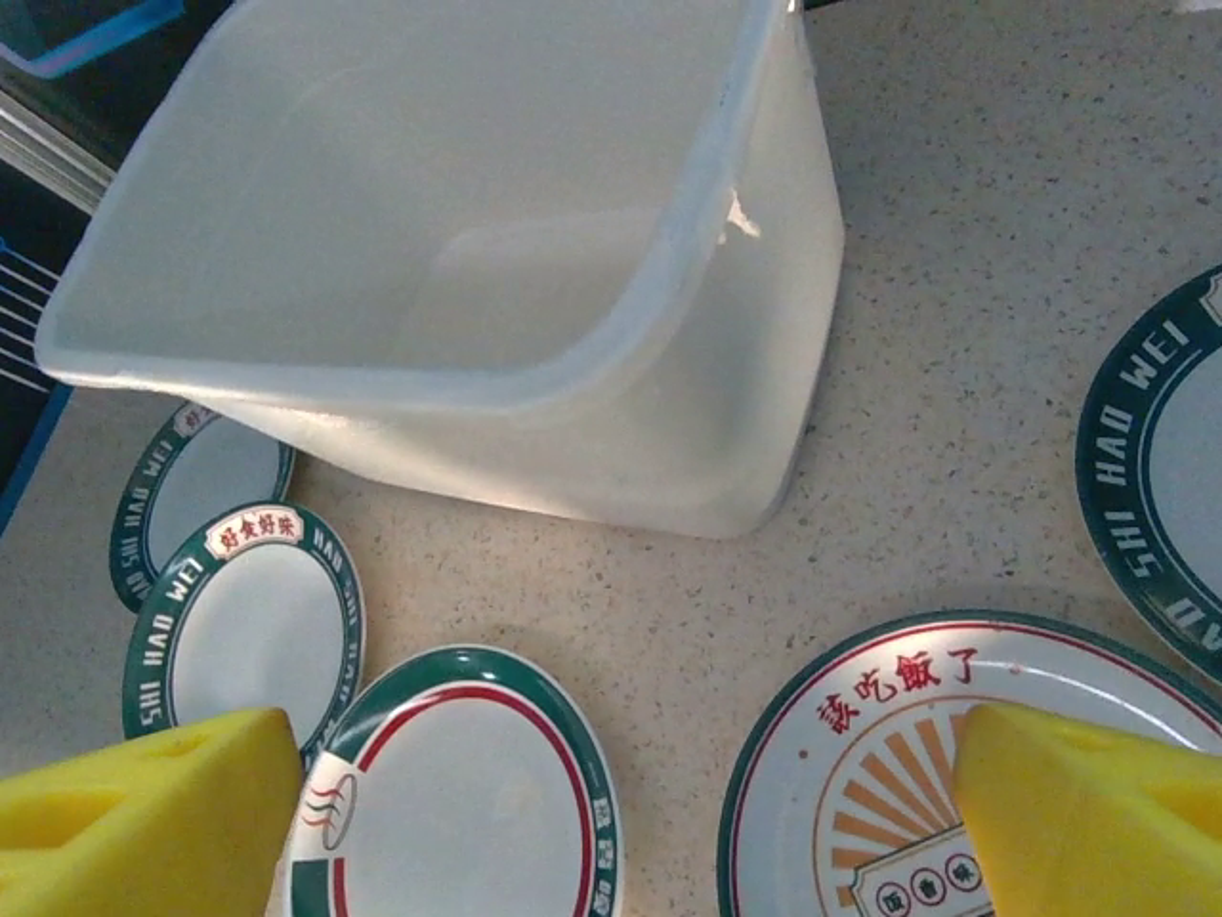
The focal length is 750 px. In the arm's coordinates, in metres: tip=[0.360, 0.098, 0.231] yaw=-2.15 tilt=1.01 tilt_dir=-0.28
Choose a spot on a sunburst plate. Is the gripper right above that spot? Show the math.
Sunburst plate: at (917, 784)
Spot straight below the gripper: (886, 816)
Gap right in the picture ≈ 0.011 m
Gap up in the picture ≈ 0.010 m
Picture right, in the arm's axes = (cos(yaw), sin(yaw)) = (cos(-2.15), sin(-2.15)) = (-0.547, -0.837)
Picture up, in the arm's axes = (-sin(yaw), cos(yaw)) = (0.837, -0.547)
Move = gap right × picture right + gap up × picture up = 0.011 × (-0.547, -0.837) + 0.010 × (0.837, -0.547) = (0.002, -0.015) m
New position = tip + move = (0.360, 0.098) + (0.002, -0.015) = (0.362, 0.083) m
Length of the move = √(0.002² + (-0.015)²) = 0.015 m
Lined up (within 0.02 m)? 0.015 < 0.02, so yes
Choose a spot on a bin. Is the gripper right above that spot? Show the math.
Bin: at (478, 249)
Spot straight below the gripper: (886, 816)
Gap right in the picture ≈ -0.191 m
Gap up in the picture ≈ 0.334 m
Picture right, in the arm's axes = (cos(yaw), sin(yaw)) = (cos(-2.15), sin(-2.15)) = (-0.547, -0.837)
Picture up, in the arm's axes = (-sin(yaw), cos(yaw)) = (0.837, -0.547)
Move = gap right × picture right + gap up × picture up = -0.191 × (-0.547, -0.837) + 0.334 × (0.837, -0.547) = (0.384, -0.023) m
New position = tip + move = (0.360, 0.098) + (0.384, -0.023) = (0.744, 0.075) m
Length of the move = √(0.384² + (-0.023)²) = 0.385 m
Lined up (within 0.02 m)? 0.385 ≥ 0.02, so no
